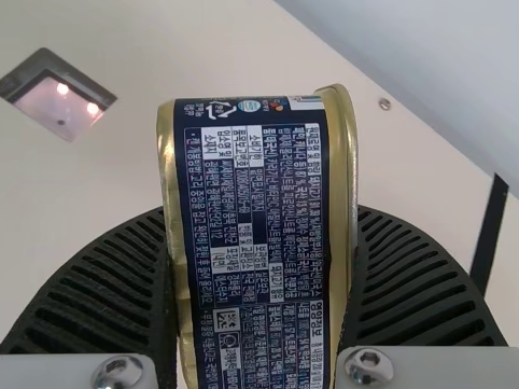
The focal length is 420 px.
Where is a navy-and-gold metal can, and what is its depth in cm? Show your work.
Pixel: (255, 311)
Opposite edges: (170, 254), (356, 237)
Span in pixels = sqrt((356 - 170)**2 + (254 - 237)**2) = 187 px
Physical span ~ 4.5 cm
Distance from the camera = focal length * physical span / span in pixels = 420 * 4.5 / 187 = 10.1 cm
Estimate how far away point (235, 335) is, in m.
0.11
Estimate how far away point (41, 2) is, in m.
0.32
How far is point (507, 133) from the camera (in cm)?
48.6
